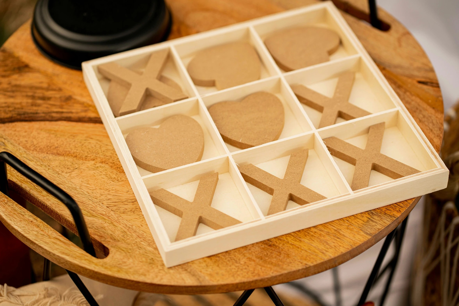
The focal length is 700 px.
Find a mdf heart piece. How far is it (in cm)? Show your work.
Position in the image: (167, 144)
Edges: (131, 152), (203, 136)
Size in the image = √((203 − 131)² + (152 − 136)²) = 74 px
True size ≈ 7.1 cm
Depth = focal length × true size ÷ size in the image = 700 × 7.1 ÷ 74 = 67.2 cm
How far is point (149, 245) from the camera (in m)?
0.615
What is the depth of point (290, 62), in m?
0.743
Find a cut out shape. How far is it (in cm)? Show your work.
Position in the image: (368, 158)
Edges: (323, 141), (418, 172)
Size in the image = √((418 − 323)² + (172 − 141)²) = 100 px
True size ≈ 9.4 cm
Depth = focal length × true size ÷ size in the image = 700 × 9.4 ÷ 100 = 65.8 cm
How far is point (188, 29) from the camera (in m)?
0.808
